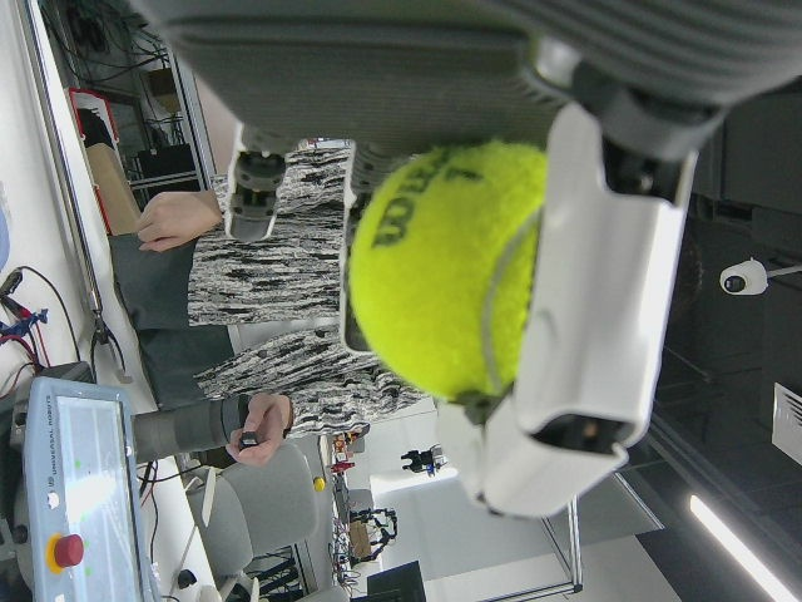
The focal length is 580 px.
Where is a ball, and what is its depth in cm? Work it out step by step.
Pixel: (450, 271)
Edge pixels: (424, 392), (456, 147)
Size in pixels = √((456 - 424)² + (392 - 147)²) = 247 px
Physical size ≈ 4.8 cm
Depth = focal length · physical size / size in pixels = 580 · 4.8 / 247 = 11.3 cm
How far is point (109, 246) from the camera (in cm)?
106.4
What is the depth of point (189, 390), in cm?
111.9
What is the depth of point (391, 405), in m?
1.081
